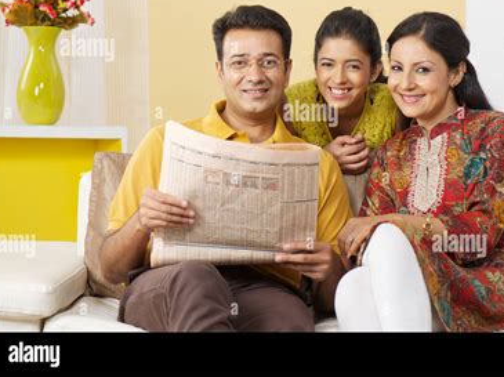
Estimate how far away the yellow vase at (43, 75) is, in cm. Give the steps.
Endpoints: (41, 26), (40, 125)
Physical span ≈ 30.9 cm
Span in the image = √((41 − 40)² + (125 − 26)²) = 99 px
Focal length ≈ 890 px
Distance from the camera = focal length × physical span / span in the image = 890 × 30.9 / 99 = 277.8 cm
